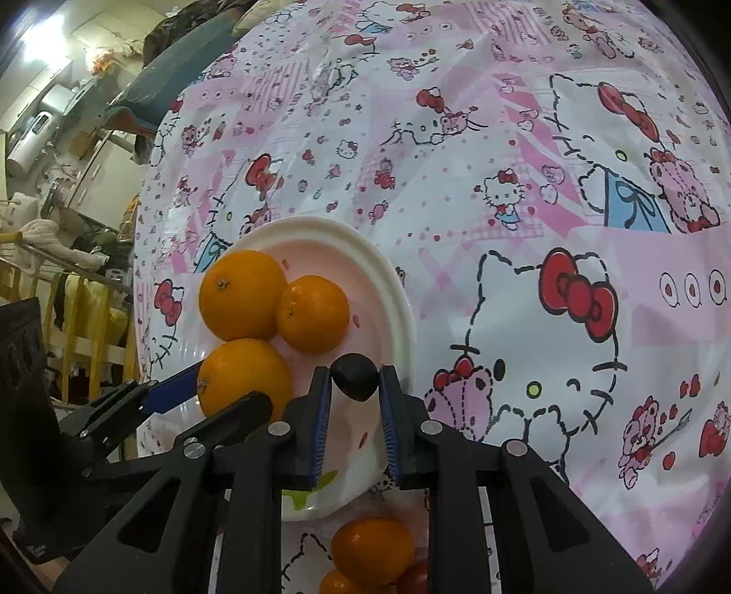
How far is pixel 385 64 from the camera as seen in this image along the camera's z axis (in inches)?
7.89

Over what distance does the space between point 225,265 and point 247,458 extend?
0.135 m

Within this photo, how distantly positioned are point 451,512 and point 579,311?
3.96 inches

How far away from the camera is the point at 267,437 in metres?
0.073

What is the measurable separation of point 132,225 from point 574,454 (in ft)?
7.101

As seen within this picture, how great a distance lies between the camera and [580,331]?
93mm

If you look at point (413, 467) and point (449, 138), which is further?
point (449, 138)

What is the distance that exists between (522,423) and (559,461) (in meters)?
0.029

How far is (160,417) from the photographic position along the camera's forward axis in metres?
0.206

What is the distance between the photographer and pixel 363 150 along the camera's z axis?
0.187m

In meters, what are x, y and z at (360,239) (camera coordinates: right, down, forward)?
(0.003, -0.036, 0.153)

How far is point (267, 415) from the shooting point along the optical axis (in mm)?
132

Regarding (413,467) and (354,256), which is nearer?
(413,467)

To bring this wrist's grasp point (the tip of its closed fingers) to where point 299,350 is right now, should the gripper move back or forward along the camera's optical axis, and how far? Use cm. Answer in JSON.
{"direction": "forward", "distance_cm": 3.0}

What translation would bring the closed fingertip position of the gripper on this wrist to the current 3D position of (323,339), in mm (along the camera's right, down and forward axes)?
(-18, -17, 25)

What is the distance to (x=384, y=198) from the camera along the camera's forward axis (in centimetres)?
17.0

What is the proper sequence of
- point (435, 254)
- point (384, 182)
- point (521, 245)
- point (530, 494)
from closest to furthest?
1. point (530, 494)
2. point (521, 245)
3. point (435, 254)
4. point (384, 182)

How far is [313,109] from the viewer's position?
242mm

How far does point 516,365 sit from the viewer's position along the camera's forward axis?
0.108m

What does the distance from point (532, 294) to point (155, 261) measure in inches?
17.23

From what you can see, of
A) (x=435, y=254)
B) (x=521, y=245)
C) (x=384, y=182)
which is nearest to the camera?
(x=521, y=245)

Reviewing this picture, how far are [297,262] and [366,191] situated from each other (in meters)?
0.067

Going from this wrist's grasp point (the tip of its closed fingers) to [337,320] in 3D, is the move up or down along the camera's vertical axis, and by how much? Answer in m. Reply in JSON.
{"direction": "up", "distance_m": 0.028}

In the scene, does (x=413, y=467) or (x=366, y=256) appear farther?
(x=366, y=256)

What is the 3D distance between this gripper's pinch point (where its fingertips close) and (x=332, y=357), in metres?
0.039

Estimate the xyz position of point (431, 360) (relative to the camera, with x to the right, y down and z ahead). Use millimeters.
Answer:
(38, 28, 134)

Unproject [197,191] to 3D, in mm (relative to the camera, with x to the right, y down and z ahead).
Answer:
(-187, -135, 280)
